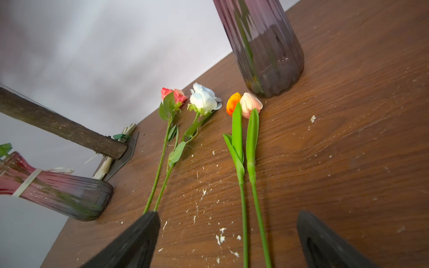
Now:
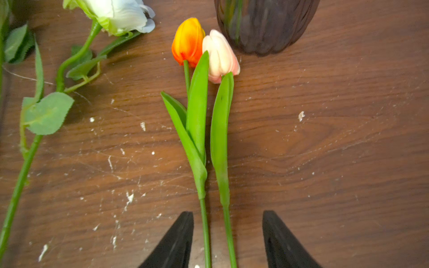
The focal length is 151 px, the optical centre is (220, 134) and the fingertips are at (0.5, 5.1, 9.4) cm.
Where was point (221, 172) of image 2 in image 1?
[250, 163]
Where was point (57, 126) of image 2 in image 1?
[179, 158]
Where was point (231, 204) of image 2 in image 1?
[262, 189]
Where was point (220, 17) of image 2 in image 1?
[247, 85]
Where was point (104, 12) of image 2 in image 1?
[200, 106]
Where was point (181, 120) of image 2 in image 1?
[230, 141]
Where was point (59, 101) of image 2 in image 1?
[181, 146]
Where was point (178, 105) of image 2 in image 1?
[229, 135]
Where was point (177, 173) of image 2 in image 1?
[229, 174]
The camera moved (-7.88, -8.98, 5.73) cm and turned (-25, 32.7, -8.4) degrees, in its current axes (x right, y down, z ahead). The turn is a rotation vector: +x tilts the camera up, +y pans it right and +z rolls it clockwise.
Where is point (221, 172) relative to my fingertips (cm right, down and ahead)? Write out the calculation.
Same point in image 1: (250, 163)
Lens distortion: small
With the camera's turn undone = (250, 163) rotated by (25, -32.7, 8.4) degrees = (160, 91)
Parallax in y = 91 - 172 = -81 px
Pixels from centre = 91 - 134 = -43 px
Depth = (focal length × move down - pixels from centre × move ahead) / parallax = (151 × (-8.98) - (-43) × 5.73) / (-81) = (-1355.98 - (-246.39)) / (-81) = -1109.59 / (-81) = 13.7 cm
Right of the camera ≈ 0.1 cm
Down from the camera ≈ 3.2 cm
From the fingertips = (right, down, depth) - fingertips = (0.1, 3.2, 13.7) - (0.5, 5.1, 9.4) = (-0.4, -1.9, 4.3) cm
Would closing now pinch that exact spot? no
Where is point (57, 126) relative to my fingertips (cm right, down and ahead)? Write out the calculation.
Same point in image 1: (179, 158)
Lens distortion: small, but non-square pixels can throw off triangulation
Depth ≈ 15.0 cm
Right of the camera = (x - centre x) × depth / focal length = (57 - 220) × 15.0 / 151 = -16.2 cm
Down from the camera = (y - centre y) × depth / focal length = (126 - 134) × 15.0 / 151 = -0.8 cm
From the fingertips = (right, down, depth) - fingertips = (-16.2, -0.8, 15.0) - (0.5, 5.1, 9.4) = (-16.7, -5.9, 5.6) cm
Would closing now pinch that exact spot? no
